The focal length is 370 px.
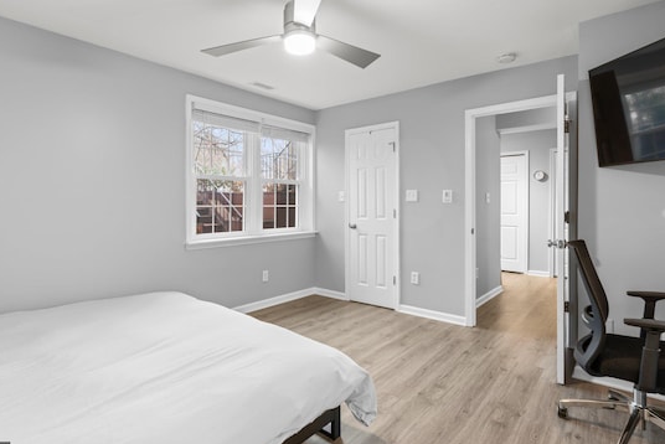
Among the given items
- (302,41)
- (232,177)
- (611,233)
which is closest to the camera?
(302,41)

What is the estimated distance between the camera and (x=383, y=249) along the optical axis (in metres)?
4.42

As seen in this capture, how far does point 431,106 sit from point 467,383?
272cm

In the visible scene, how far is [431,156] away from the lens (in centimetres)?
398

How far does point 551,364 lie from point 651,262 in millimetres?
1030

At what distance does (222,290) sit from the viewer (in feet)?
12.7

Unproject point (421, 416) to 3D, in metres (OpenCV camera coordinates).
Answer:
(0.52, 1.13, 2.22)

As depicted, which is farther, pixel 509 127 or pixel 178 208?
pixel 509 127

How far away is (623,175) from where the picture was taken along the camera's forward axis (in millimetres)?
2478

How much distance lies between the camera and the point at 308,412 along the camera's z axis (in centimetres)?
165

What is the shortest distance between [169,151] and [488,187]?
3.74 metres

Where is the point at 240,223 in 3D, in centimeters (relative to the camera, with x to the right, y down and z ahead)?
(-107, 1, 420)

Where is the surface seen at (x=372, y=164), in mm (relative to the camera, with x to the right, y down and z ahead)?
(483, -710, 4454)

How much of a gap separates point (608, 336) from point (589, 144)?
1.27m

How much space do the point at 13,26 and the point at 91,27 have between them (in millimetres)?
496

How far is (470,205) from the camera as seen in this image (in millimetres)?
3732

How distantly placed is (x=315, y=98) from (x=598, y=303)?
346cm

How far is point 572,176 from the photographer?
2806mm

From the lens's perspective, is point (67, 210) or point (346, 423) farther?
point (67, 210)

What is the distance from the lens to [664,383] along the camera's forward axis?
1.78 m

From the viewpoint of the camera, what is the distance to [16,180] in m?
2.50

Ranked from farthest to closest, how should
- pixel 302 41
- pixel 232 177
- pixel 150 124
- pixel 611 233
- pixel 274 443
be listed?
pixel 232 177
pixel 150 124
pixel 611 233
pixel 302 41
pixel 274 443

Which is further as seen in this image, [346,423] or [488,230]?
[488,230]
